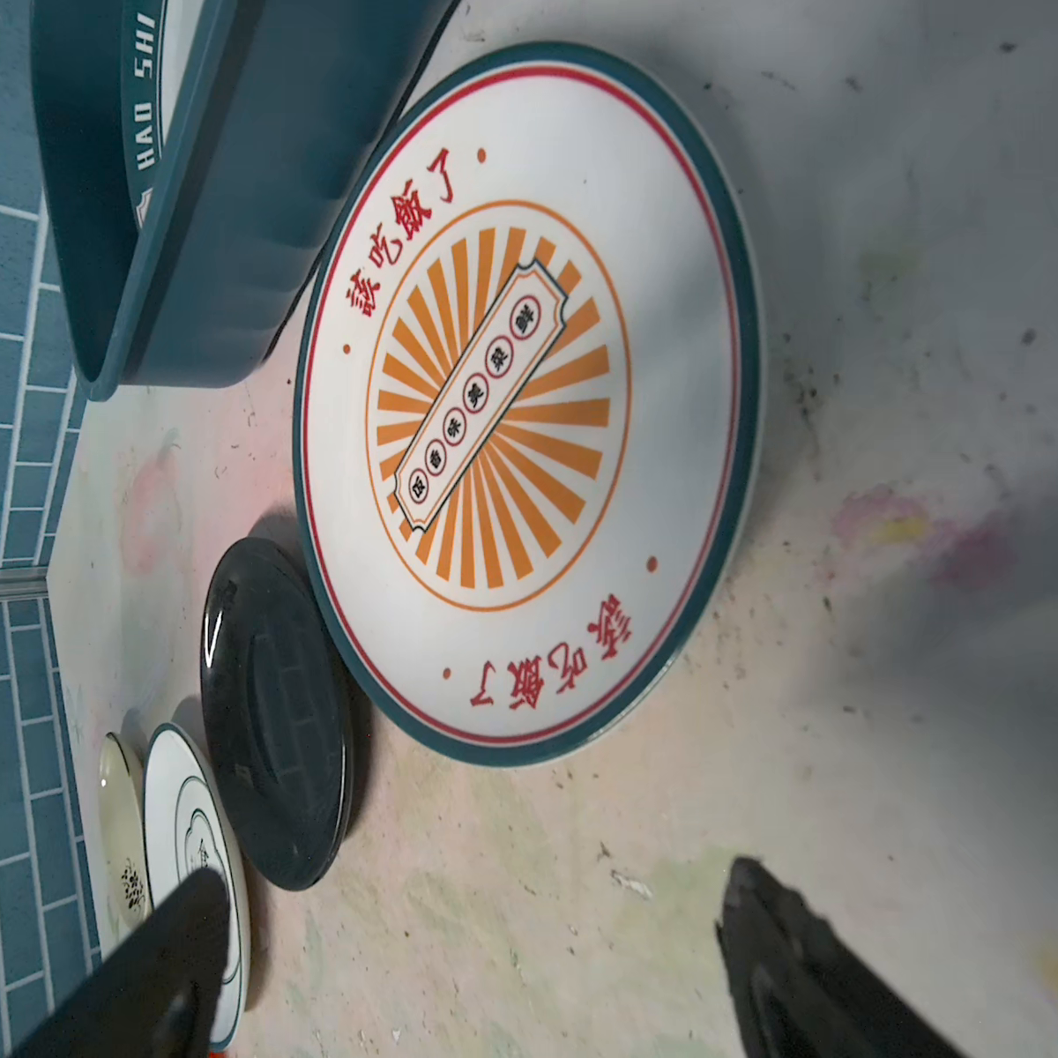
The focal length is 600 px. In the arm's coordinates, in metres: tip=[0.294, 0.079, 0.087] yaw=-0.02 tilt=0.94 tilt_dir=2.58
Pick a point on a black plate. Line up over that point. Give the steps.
Black plate: pixel (277, 685)
Spot straight below the gripper: (695, 769)
Offset right in the image ≈ -0.209 m
Offset up in the image ≈ -0.018 m (measured parallel to the ground, though from here the point appears above the landing spot)
Image right, in the arm's axes = (cos(yaw), sin(yaw)) = (cos(-0.02), sin(-0.02)) = (1.000, -0.020)
Image up, in the arm's axes = (-sin(yaw), cos(yaw)) = (0.020, 1.000)
Move = offset right * image right + offset up * image up = -0.209 * (1.000, -0.020) + (-0.018) * (0.020, 1.000) = (-0.209, -0.014) m
Target = tip + move = (0.294, 0.079) + (-0.209, -0.014) = (0.085, 0.065) m
Distance to move = sqrt((-0.209)^2 + (-0.014)^2) = 0.209 m
Lined up before the move (within 0.02 m)? 0.209 >= 0.02, so no
